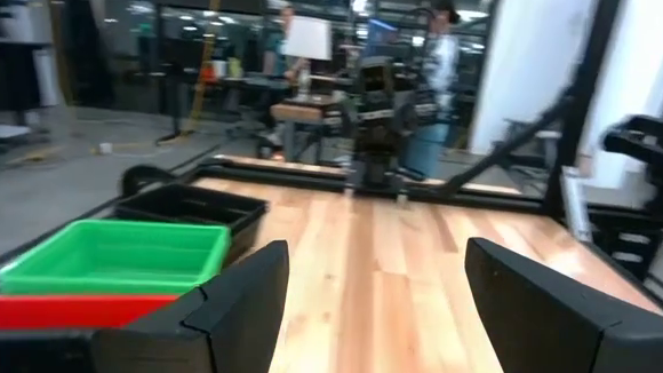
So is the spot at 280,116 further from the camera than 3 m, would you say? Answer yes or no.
No
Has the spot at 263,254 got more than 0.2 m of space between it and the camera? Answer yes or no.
No
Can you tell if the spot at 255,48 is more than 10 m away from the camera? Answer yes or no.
No
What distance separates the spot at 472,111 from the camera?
3.97 m
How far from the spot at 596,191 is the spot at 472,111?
1.48 m
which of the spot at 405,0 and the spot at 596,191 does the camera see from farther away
The spot at 405,0
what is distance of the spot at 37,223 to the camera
2.29 m
